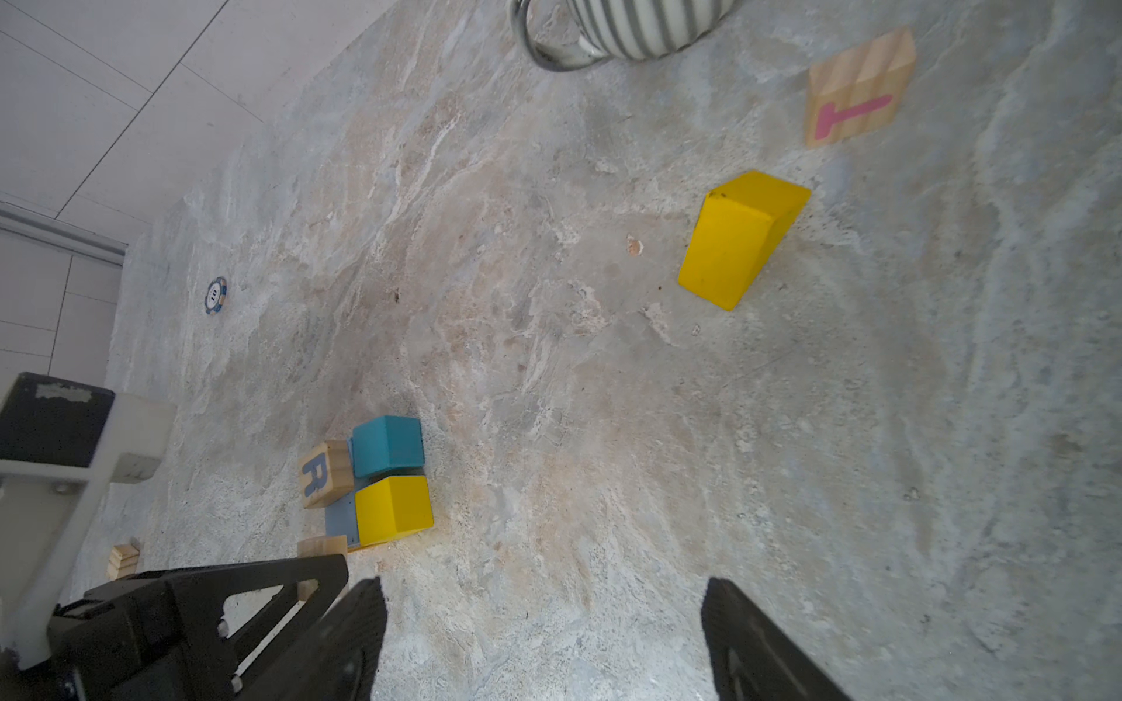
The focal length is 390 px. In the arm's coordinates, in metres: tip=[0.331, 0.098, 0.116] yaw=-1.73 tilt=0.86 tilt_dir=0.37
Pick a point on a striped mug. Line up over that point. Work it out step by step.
Striped mug: at (640, 30)
Going straight down, the gripper lands at: (648, 545)
Gap right in the picture ≈ 0.023 m (as if seen from straight overhead; perspective puts the point's pixel left of the landing spot)
Gap up in the picture ≈ 0.220 m
Picture right, in the arm's axes = (cos(yaw), sin(yaw)) = (cos(-1.73), sin(-1.73)) = (-0.159, -0.987)
Picture up, in the arm's axes = (-sin(yaw), cos(yaw)) = (0.987, -0.159)
Move = gap right × picture right + gap up × picture up = 0.023 × (-0.159, -0.987) + 0.220 × (0.987, -0.159) = (0.213, -0.058) m
Goal = tip + move = (0.331, 0.098) + (0.213, -0.058) = (0.544, 0.040) m
Length of the move = √(0.213² + (-0.058)²) = 0.221 m
Lined up before moving (within 0.02 m)? 0.221 ≥ 0.02, so no
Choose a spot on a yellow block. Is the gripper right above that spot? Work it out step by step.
Yellow block: at (750, 210)
Going straight down, the gripper lands at: (648, 545)
Gap right in the picture ≈ 0.057 m
Gap up in the picture ≈ 0.123 m
Picture right, in the arm's axes = (cos(yaw), sin(yaw)) = (cos(-1.73), sin(-1.73)) = (-0.159, -0.987)
Picture up, in the arm's axes = (-sin(yaw), cos(yaw)) = (0.987, -0.159)
Move = gap right × picture right + gap up × picture up = 0.057 × (-0.159, -0.987) + 0.123 × (0.987, -0.159) = (0.112, -0.076) m
Goal = tip + move = (0.331, 0.098) + (0.112, -0.076) = (0.443, 0.022) m
Length of the move = √(0.112² + (-0.076)²) = 0.135 m
Lined up (within 0.02 m)? 0.135 ≥ 0.02, so no
